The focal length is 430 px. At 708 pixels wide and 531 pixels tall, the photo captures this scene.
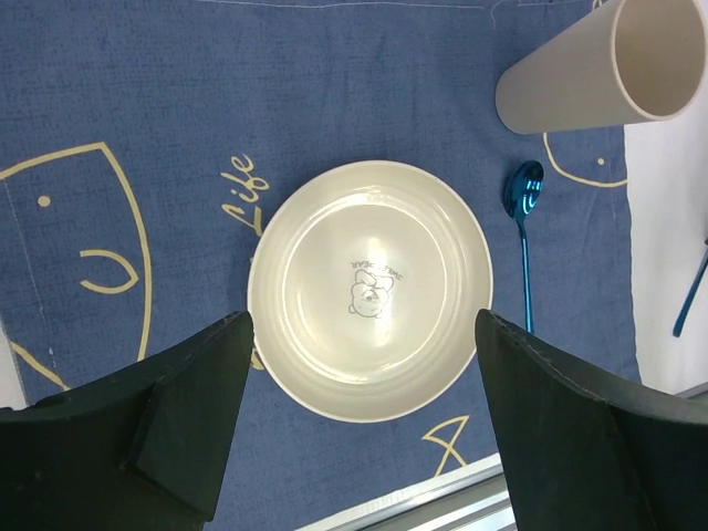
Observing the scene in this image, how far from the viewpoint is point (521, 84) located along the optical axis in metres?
0.34

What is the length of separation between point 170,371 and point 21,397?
0.848 feet

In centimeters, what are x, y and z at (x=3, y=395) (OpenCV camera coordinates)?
(-22.4, 8.1, 27.0)

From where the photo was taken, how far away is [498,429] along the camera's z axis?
4.91 inches

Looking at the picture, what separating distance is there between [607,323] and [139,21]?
1.594 feet

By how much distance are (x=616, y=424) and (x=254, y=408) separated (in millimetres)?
298

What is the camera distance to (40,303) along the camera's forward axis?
270mm

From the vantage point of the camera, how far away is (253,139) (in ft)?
1.00

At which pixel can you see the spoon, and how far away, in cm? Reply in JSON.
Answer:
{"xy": [524, 243], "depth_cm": 39.7}

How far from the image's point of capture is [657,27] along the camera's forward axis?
0.971ft

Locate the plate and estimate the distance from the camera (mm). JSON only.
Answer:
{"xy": [371, 290], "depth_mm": 347}

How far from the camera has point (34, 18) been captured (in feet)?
0.83

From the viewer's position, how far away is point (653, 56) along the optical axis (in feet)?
1.01

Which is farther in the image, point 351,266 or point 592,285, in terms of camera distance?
point 592,285

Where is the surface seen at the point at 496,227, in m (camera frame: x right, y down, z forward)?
(0.122, -0.035, 0.386)

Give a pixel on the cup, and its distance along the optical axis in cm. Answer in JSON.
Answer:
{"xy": [597, 69], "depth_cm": 26.6}

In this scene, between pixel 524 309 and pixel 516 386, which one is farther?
pixel 524 309

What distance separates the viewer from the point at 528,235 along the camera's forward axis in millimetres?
399

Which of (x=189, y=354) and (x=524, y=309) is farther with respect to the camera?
(x=524, y=309)

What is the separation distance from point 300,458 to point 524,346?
11.16 inches
